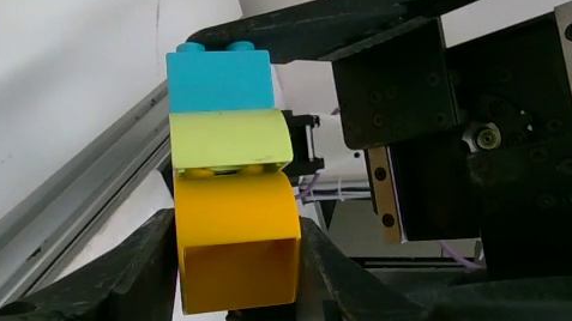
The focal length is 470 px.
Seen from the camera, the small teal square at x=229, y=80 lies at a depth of 14.0 centimeters.
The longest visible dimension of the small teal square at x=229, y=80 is 3.1 centimeters.
